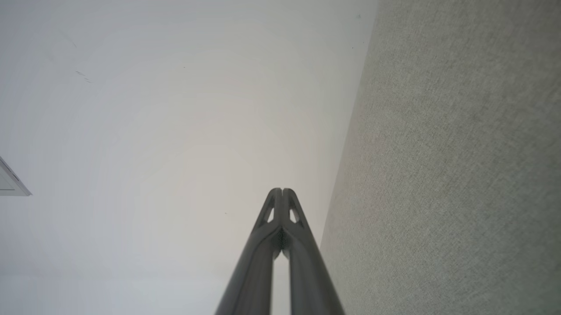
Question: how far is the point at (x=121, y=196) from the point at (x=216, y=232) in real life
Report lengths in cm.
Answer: 30.3 centimetres

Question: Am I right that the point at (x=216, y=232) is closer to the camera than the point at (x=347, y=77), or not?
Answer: no

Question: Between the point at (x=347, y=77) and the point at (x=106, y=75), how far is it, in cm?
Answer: 57.5 centimetres

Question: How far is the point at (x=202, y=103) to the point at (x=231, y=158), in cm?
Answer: 16.2 centimetres

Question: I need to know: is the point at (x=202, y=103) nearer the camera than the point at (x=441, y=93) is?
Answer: no

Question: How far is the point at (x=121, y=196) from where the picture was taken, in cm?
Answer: 62.1 centimetres

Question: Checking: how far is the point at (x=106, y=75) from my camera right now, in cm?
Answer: 48.4 centimetres

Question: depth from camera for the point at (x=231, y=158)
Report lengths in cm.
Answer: 59.4 centimetres

